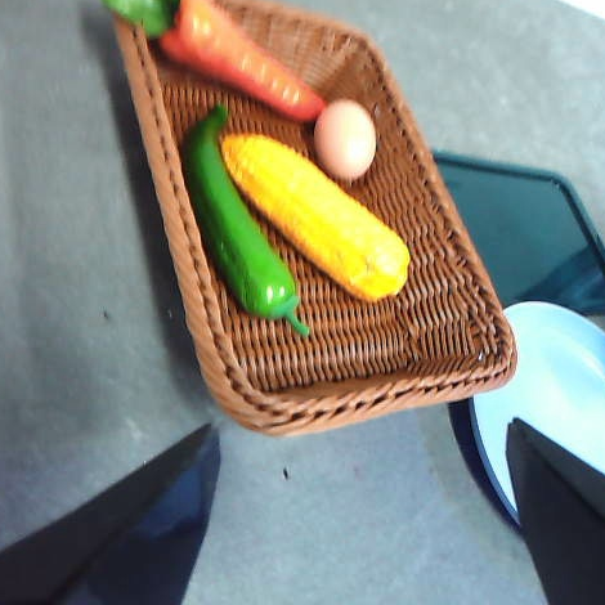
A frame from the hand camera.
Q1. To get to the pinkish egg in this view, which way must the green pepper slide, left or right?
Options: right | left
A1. right

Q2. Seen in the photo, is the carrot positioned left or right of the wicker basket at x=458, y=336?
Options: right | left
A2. left

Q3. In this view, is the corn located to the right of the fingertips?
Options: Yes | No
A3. No

